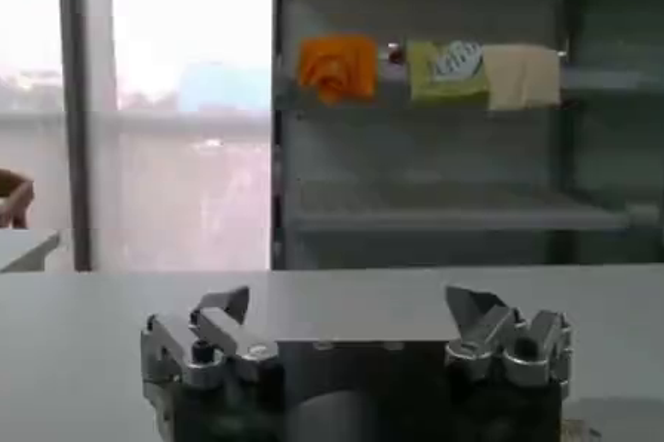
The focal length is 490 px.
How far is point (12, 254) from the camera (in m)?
0.681
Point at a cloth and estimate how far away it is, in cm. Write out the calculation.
Location: (337, 57)
Opposite edges: (298, 69), (375, 69)
Apparent size = 375 - 298 = 77 px
Physical size ≈ 18.0 cm
Depth = focal length · physical size / apparent size = 490 · 18.0 / 77 = 114.5 cm
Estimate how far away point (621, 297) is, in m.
0.573
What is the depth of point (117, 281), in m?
0.591
